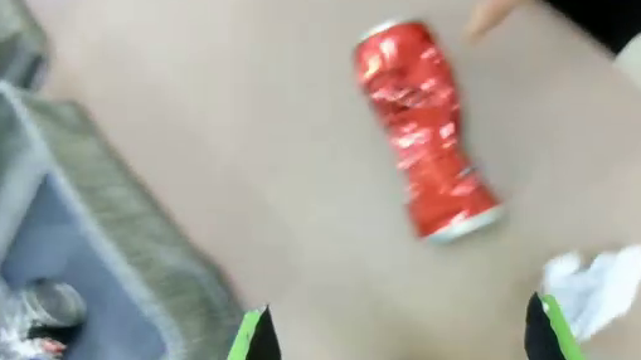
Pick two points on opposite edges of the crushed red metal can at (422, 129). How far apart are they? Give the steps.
Physical span: about 4.1 cm
Opposite edges: (389, 142), (460, 115)
Span in the image = sqrt((460 - 389)^2 + (142 - 115)^2) = 76 px
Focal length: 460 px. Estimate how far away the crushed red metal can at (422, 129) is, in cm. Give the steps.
Distance = focal length * physical span / span in the image = 460 * 4.1 / 76 = 24.8 cm
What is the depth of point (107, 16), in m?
0.352
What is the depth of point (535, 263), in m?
0.267
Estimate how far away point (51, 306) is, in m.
0.281
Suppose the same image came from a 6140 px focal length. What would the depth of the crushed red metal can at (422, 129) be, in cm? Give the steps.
Distance = focal length * physical span / span in the image = 6140 * 4.1 / 76 = 331.2 cm
